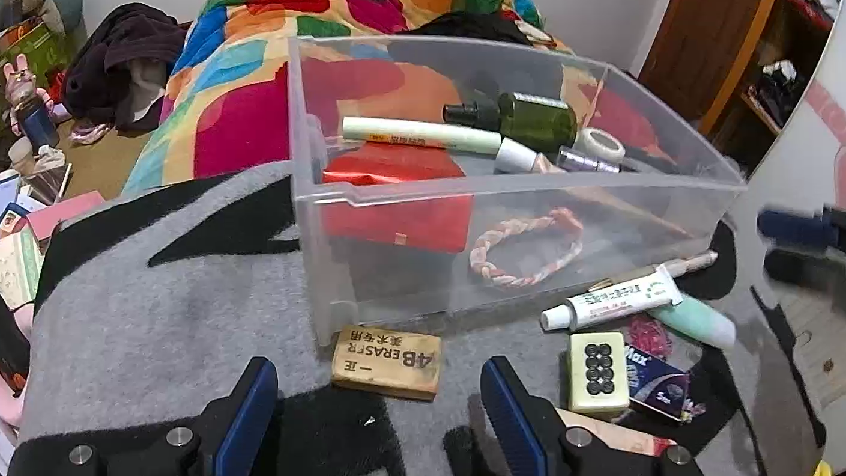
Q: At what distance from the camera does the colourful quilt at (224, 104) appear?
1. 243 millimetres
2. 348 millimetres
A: 2
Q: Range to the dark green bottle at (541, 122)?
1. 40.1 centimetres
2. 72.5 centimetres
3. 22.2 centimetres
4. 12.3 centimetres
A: 3
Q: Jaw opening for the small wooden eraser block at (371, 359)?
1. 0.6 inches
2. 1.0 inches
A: 2
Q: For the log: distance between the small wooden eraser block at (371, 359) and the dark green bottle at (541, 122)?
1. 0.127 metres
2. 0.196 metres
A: 2
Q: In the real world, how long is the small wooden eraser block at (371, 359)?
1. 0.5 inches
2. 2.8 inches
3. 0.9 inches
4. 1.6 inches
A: 4
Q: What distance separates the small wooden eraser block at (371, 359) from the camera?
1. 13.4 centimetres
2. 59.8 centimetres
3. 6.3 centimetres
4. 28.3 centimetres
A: 1
